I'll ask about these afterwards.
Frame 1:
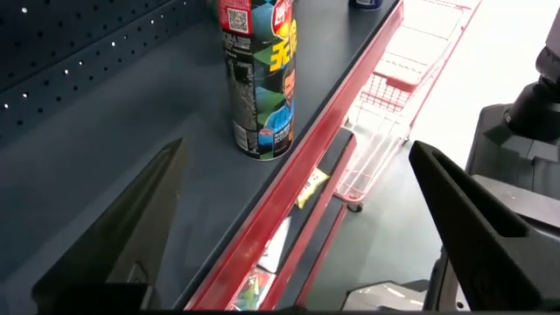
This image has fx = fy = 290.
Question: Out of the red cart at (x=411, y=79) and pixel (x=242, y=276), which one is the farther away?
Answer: The red cart at (x=411, y=79)

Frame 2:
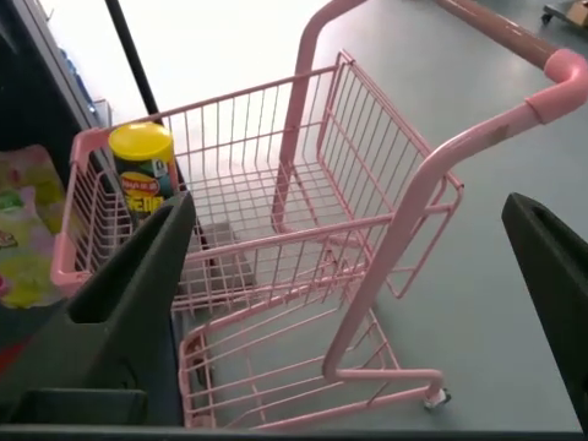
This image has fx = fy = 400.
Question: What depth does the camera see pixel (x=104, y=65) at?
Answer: 231.6 cm

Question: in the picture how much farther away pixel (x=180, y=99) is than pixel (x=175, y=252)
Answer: 208.3 cm

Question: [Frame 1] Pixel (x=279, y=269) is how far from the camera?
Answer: 65.9 cm

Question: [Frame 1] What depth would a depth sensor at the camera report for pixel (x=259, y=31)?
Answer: 21.4 cm

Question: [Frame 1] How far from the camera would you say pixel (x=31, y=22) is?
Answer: 31.6 cm

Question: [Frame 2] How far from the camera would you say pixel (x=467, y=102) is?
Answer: 206.0 cm

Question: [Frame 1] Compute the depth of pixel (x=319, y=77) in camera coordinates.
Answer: 41.4 cm

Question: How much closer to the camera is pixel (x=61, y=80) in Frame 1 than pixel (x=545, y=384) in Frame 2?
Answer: 68.5 cm

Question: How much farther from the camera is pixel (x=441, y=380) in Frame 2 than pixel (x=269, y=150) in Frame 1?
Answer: 58.2 cm

